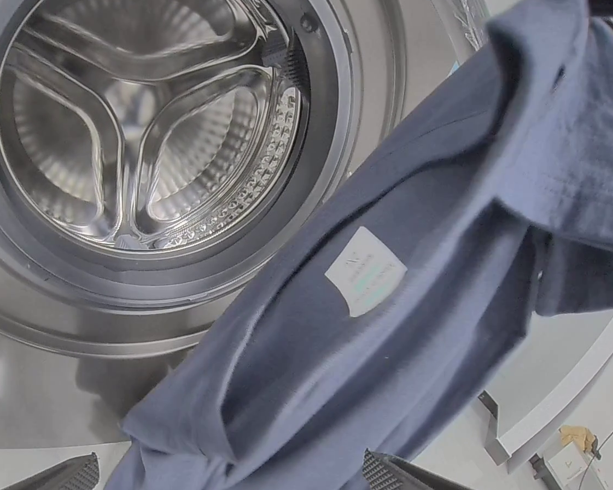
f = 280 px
(1) In terms of distance to the camera, which is greater: pixel column 26, row 262 or pixel column 289, row 141?
Solution: Pixel column 289, row 141.
(2) Range to pixel column 242, row 122?
Solution: 501 mm.
(3) What distance separates pixel column 131, row 109 from the camera?
Solution: 382 mm.
(4) For pixel column 89, row 154 and pixel column 18, row 227, which is farther from the camera?
Solution: Pixel column 89, row 154.
(5) How far away does pixel column 156, row 298 sit from the point where this was shot?
Solution: 248 mm.
(6) how far away is pixel column 26, row 262 from pixel column 242, row 122
Solution: 429 mm.
